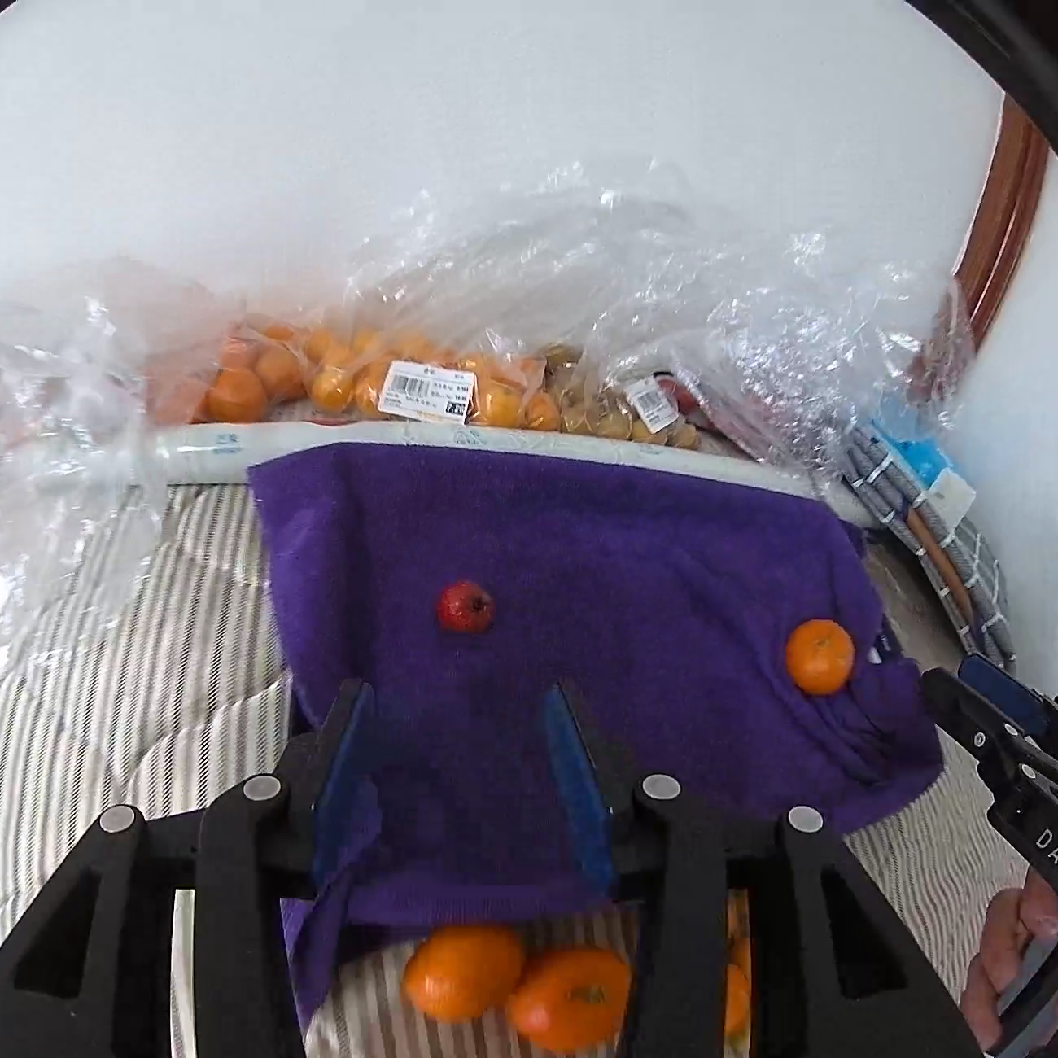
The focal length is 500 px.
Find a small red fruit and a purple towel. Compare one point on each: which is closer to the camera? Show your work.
Small red fruit: pixel (465, 607), depth ≈ 20.7 cm
Purple towel: pixel (592, 554), depth ≈ 25.7 cm
Comparison: 20.7 < 25.7
Closer to the camera: small red fruit
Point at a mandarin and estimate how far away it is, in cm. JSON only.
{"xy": [819, 656], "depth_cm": 20.6}
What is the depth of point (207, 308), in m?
0.248
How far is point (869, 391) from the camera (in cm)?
25.1
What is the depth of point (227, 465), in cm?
24.6
